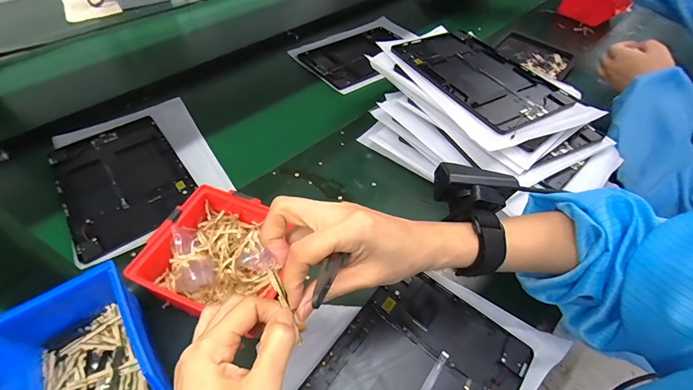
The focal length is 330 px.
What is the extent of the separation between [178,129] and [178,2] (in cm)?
64.0

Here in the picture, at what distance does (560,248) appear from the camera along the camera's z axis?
27.8cm

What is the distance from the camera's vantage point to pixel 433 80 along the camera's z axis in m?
0.473

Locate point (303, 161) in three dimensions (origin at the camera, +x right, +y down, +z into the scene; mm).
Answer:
(-63, -50, 486)

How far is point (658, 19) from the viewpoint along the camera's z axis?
2.359ft

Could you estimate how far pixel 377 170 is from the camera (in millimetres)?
487

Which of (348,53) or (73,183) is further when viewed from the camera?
(348,53)

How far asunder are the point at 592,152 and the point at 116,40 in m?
1.043

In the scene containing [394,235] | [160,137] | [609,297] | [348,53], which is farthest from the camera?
[348,53]

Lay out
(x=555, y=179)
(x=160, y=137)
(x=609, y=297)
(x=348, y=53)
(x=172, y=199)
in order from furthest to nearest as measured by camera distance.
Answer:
(x=348, y=53) > (x=160, y=137) > (x=172, y=199) > (x=555, y=179) > (x=609, y=297)

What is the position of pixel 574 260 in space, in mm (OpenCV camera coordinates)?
(191, 55, 279)

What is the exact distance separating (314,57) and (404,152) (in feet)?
1.140

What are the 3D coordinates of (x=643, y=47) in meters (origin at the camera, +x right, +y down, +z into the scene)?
(0.472, -0.234, 0.526)

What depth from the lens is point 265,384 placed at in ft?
0.602

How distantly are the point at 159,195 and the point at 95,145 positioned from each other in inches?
6.45

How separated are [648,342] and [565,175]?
22.3 centimetres

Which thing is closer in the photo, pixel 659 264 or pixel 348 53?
pixel 659 264

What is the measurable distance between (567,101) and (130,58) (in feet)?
3.289

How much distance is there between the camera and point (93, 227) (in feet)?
1.358

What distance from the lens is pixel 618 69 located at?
1.786 ft

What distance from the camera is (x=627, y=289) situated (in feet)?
0.822

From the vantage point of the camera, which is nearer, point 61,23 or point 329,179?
point 329,179

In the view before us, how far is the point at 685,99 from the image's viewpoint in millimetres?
462
